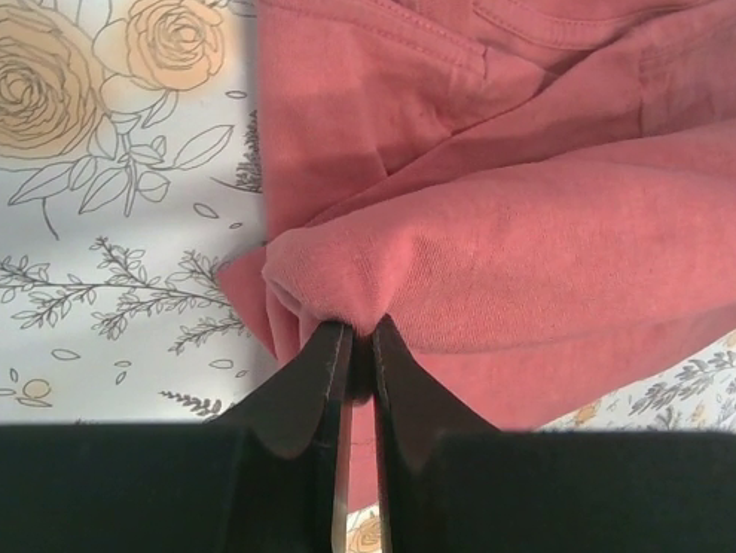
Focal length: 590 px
Q: From the spot at (339, 286), how far is the collar @ (599, 18)?
(A) 71 cm
(B) 43 cm
(C) 16 cm
(D) 26 cm
A: (C)
Q: depth of the spot at (443, 257)
(A) 48 cm
(B) 27 cm
(C) 15 cm
(D) 9 cm
A: (C)
Q: Is the collar @ (599, 18) farther from the camera than the spot at (214, 75), or is it the other way around?
(A) the spot at (214, 75)
(B) the collar @ (599, 18)
A: (B)
Q: Find the depth of the spot at (531, 104).
(A) 37 cm
(B) 21 cm
(C) 12 cm
(D) 7 cm
A: (B)
